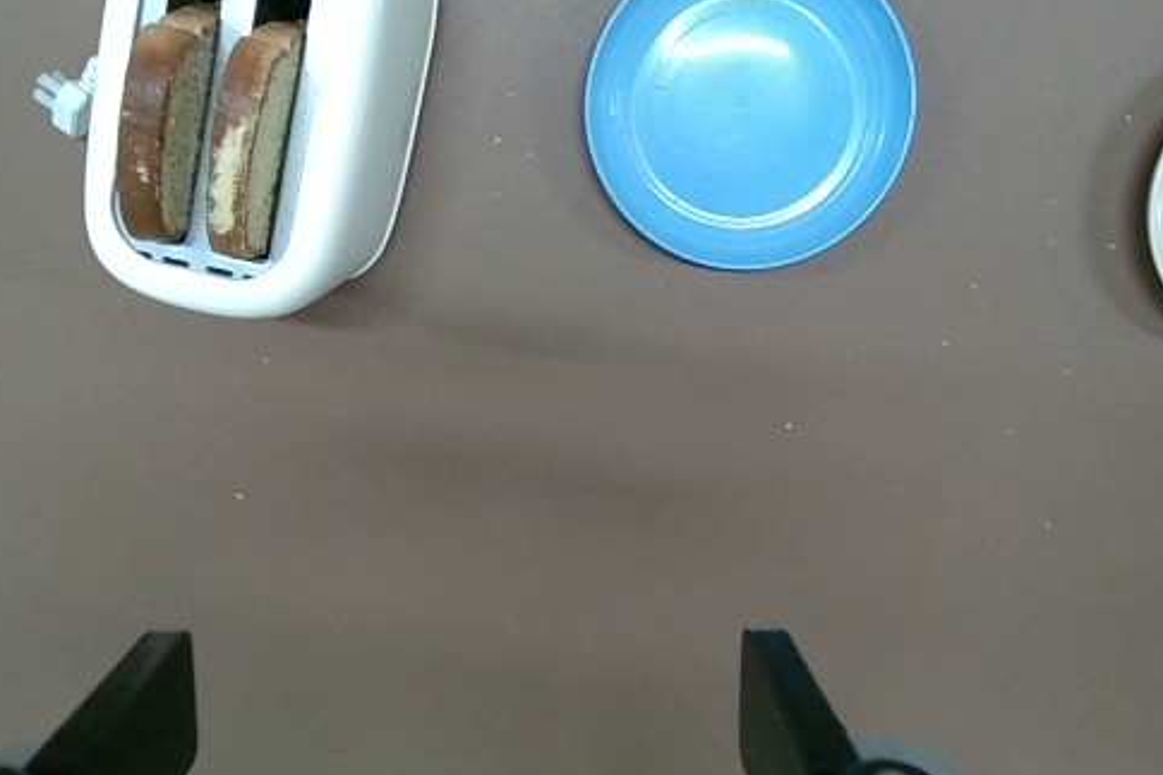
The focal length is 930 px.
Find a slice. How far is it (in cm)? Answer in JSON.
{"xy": [166, 73], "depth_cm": 39.2}
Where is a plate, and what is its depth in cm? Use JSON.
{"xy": [751, 70], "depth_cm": 57.0}
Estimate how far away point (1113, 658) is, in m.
0.64
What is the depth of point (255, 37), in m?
0.40
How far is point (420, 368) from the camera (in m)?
0.62
